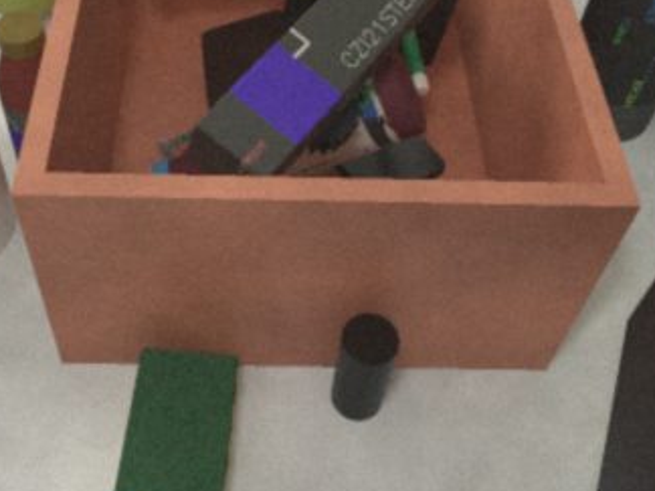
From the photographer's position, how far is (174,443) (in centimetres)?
50.3

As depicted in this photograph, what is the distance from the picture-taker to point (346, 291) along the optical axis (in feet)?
1.629

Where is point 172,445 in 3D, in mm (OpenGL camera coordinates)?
(-85, -109, -502)

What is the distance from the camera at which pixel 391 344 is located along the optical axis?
50.1 cm

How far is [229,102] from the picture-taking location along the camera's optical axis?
0.458 m

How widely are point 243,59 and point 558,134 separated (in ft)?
0.802

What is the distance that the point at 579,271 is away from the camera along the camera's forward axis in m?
0.488

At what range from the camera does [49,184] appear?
1.375 feet

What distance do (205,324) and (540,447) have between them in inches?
8.26

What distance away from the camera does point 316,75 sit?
47.6 centimetres

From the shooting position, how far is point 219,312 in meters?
0.510

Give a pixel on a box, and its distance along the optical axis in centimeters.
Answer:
(322, 59), 48.0 centimeters

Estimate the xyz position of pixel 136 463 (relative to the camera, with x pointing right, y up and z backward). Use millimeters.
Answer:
(-104, -117, -494)
